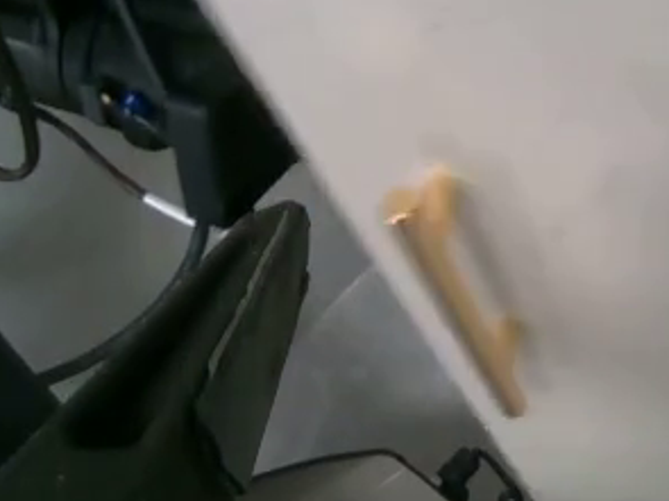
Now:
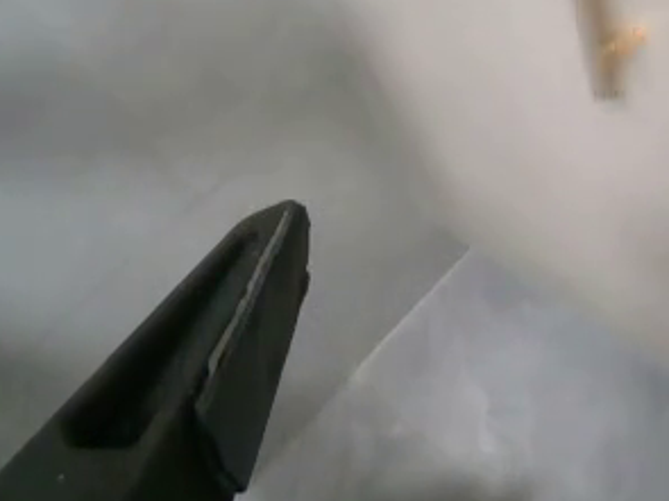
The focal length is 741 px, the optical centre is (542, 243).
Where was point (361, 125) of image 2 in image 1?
hidden
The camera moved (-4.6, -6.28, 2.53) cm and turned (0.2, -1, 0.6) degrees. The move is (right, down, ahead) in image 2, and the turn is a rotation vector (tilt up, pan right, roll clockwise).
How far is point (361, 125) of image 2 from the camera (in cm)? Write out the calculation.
Match in image 1: hidden, so can't triangulate
Depth: about 81.9 cm
